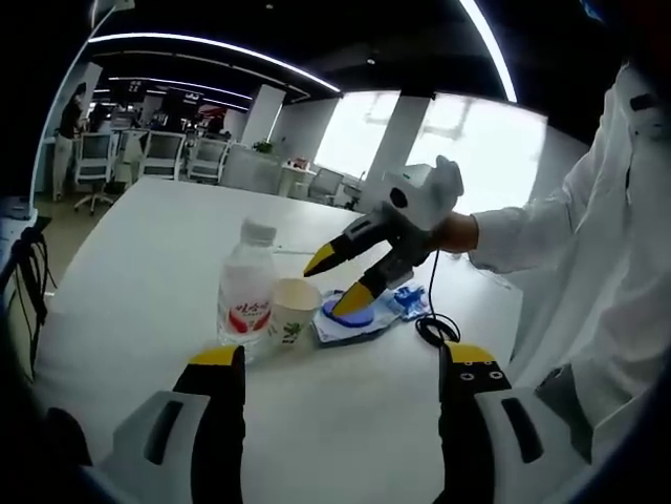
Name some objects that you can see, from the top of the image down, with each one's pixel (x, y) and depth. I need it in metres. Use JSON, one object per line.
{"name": "green potted plant", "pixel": [264, 147], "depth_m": 3.350}
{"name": "office chair", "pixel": [207, 163], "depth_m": 2.360}
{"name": "office chair", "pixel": [323, 188], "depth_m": 3.250}
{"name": "clear plastic water bottle", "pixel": [249, 274], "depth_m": 0.183}
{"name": "paper cup", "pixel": [296, 301], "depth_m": 0.270}
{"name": "blue and white packet", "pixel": [408, 302], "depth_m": 0.502}

